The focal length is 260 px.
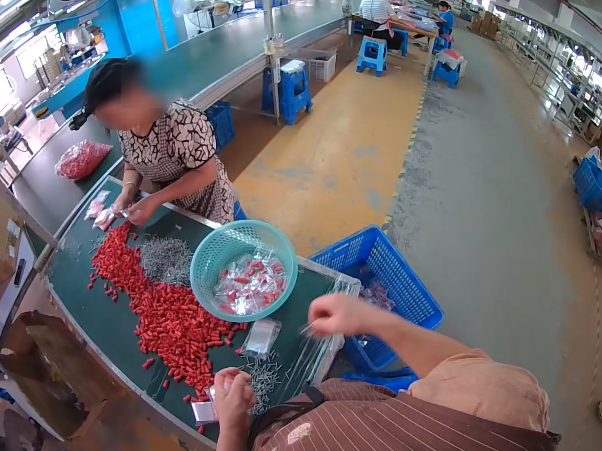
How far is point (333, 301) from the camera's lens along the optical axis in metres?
0.432

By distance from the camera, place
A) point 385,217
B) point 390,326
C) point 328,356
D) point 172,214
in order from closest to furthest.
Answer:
point 390,326 → point 328,356 → point 172,214 → point 385,217

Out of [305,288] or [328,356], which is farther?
[305,288]

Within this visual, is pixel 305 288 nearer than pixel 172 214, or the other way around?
pixel 305 288

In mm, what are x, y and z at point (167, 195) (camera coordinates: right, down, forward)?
(-458, -99, 812)

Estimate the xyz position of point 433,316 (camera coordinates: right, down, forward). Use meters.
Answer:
(0.642, 0.448, 1.106)

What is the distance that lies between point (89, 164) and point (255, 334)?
3.826 feet

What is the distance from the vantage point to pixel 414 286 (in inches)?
46.71

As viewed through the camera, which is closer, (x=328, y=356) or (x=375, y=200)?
(x=328, y=356)

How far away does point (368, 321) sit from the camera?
0.389 metres

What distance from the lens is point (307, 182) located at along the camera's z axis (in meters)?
1.949

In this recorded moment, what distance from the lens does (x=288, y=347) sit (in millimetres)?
618

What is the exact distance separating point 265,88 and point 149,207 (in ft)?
5.858

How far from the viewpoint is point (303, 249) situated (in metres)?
1.687

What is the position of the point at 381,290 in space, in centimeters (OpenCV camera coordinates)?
(46.8, 38.0, 146.0)

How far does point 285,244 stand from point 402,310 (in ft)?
3.372

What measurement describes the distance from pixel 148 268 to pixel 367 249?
1.129m

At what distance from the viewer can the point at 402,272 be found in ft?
4.073

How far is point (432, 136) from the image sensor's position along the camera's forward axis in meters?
2.246

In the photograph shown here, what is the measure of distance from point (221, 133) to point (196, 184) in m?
1.390

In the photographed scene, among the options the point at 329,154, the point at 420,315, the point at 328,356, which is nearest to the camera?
the point at 328,356

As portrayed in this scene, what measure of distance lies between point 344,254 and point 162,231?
3.122 ft

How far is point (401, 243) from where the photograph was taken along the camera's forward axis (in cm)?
166.8
